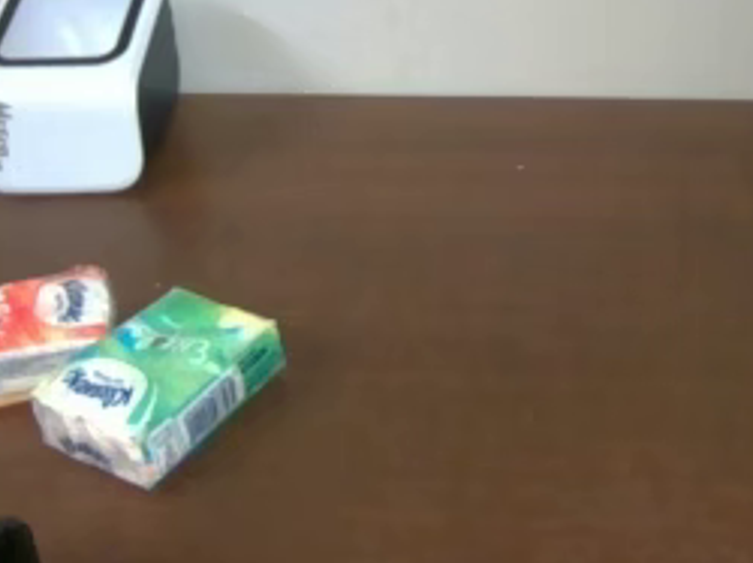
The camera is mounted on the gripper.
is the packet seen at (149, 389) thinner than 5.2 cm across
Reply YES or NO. NO.
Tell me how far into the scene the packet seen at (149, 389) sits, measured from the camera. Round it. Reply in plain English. Depth: 33 cm.
